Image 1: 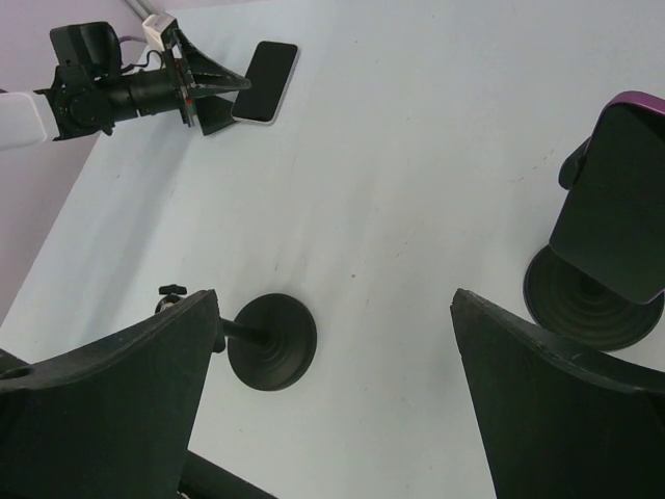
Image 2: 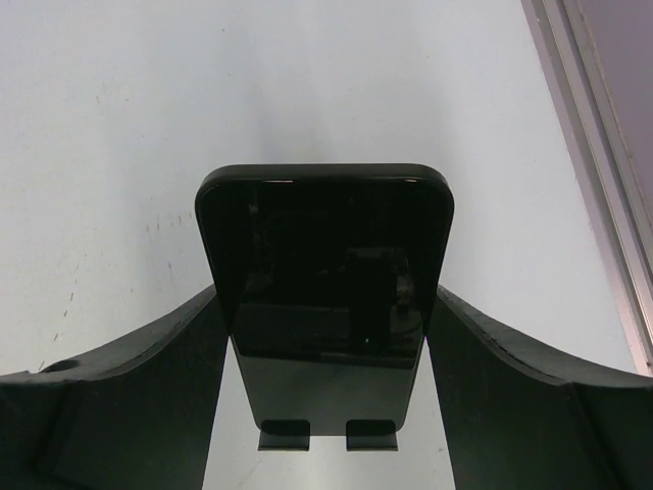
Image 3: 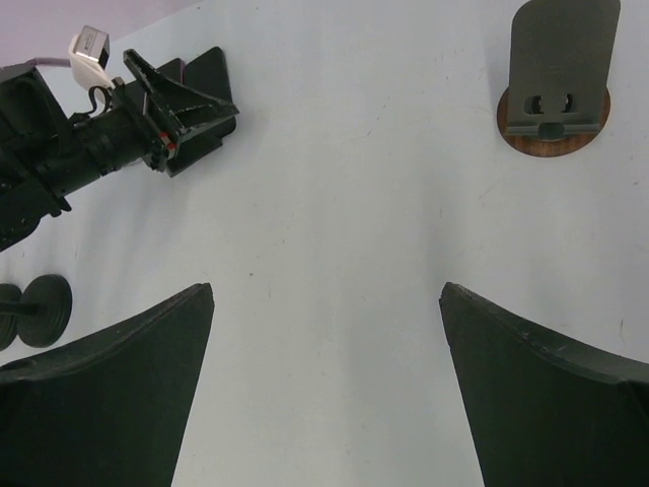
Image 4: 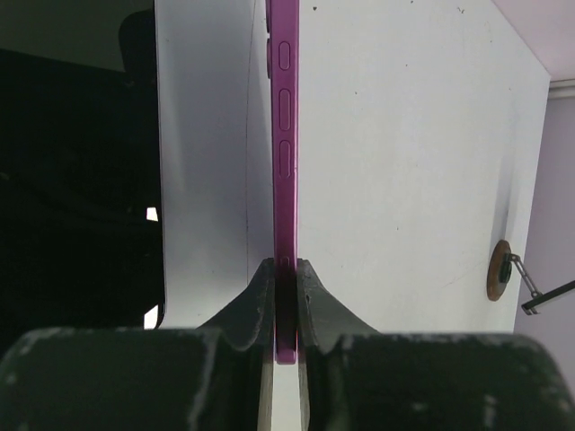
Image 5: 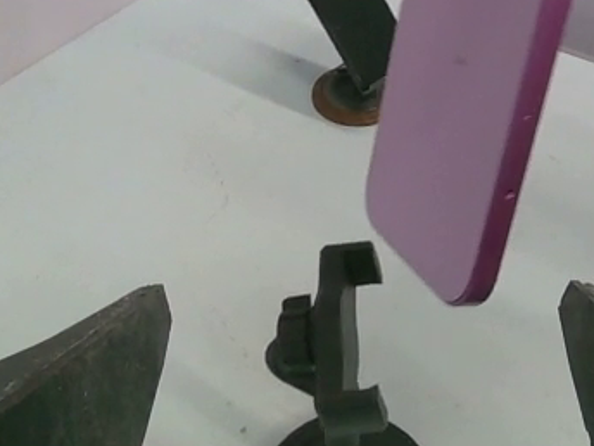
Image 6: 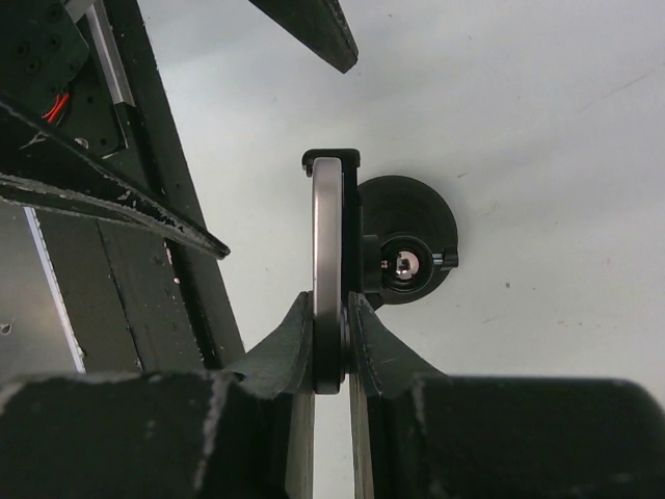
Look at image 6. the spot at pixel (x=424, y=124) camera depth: 35.6 cm
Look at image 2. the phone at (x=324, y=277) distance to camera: 12.5 cm
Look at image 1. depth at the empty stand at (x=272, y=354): 46.1 cm
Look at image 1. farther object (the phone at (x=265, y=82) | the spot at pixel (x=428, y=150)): the phone at (x=265, y=82)
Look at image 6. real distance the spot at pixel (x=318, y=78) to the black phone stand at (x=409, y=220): 15.1 cm
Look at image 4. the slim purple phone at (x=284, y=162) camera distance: 10.6 cm
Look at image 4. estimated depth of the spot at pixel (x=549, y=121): 68.2 cm
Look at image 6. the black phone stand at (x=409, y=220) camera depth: 35.1 cm
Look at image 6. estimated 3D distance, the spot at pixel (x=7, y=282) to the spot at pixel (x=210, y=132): 25.8 cm
